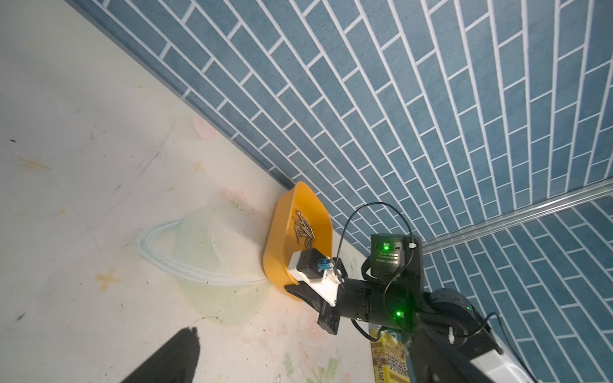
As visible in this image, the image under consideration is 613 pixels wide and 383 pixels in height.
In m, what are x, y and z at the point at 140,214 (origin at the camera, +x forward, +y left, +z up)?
(0.294, 0.221, -0.029)

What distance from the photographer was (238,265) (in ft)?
1.26

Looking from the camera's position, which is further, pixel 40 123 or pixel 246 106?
pixel 246 106

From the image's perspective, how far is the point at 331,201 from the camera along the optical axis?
0.70 metres

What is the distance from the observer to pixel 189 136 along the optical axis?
418mm

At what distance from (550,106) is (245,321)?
2.375ft

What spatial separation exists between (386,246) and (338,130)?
0.31m

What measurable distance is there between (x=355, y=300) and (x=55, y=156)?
15.70 inches

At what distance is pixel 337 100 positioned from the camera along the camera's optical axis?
0.47 m

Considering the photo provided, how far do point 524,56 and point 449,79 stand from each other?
0.12 metres

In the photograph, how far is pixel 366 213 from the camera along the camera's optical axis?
749 mm

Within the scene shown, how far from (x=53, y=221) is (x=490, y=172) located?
0.86m

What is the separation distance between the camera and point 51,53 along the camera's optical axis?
0.970 ft

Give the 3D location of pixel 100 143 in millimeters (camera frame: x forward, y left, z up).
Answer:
(292, 270, 58)

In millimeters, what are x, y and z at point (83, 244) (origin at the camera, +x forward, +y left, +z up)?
(237, 241, -53)

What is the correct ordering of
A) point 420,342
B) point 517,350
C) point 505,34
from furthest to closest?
1. point 517,350
2. point 505,34
3. point 420,342

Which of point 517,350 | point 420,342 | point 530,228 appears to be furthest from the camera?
point 530,228

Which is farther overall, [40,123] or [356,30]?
[356,30]

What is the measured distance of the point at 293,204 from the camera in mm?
465

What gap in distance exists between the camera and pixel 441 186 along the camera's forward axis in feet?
2.15

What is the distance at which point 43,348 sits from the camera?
184 millimetres

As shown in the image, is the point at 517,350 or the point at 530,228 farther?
the point at 530,228

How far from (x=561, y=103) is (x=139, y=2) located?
31.96 inches
